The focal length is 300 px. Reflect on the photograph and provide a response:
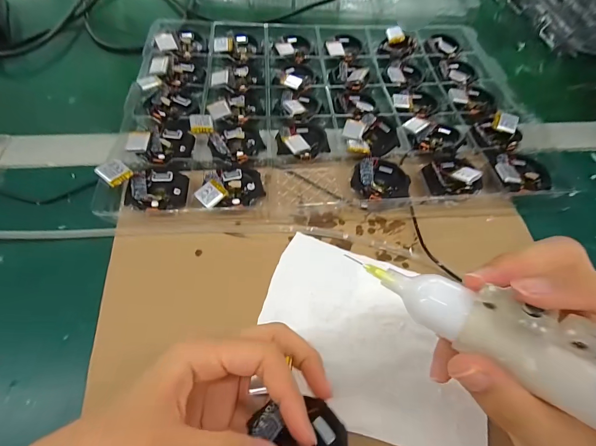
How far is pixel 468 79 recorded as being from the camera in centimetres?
37.2

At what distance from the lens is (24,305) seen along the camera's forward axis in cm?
23.0

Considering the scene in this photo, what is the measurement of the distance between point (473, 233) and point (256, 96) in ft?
0.898

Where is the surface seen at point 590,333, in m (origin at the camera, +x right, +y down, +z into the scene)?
(0.100, 0.038, 0.102)

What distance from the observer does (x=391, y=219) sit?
0.912 feet

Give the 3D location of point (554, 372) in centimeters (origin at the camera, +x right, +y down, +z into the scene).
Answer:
(9.3, 5.4, 10.8)

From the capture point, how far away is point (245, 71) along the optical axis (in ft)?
1.203

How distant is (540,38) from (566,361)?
544mm

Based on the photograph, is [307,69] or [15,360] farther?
[307,69]

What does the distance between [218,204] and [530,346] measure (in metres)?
0.226

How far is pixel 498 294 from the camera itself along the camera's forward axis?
0.119 m

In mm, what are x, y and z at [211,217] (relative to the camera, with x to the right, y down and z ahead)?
(-77, -5, 266)

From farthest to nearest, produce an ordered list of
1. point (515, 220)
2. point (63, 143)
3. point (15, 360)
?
point (63, 143)
point (515, 220)
point (15, 360)

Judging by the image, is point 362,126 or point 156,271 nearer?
point 156,271

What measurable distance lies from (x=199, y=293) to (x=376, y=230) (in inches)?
6.33

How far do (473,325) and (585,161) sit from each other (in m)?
0.344

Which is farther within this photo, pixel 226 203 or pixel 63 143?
pixel 63 143

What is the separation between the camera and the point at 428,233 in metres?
0.272

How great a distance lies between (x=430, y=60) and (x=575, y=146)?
0.197 m

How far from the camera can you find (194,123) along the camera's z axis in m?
0.297

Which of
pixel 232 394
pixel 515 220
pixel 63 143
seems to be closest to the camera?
pixel 232 394

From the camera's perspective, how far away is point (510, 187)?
0.928 ft

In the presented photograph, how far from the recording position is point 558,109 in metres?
0.496
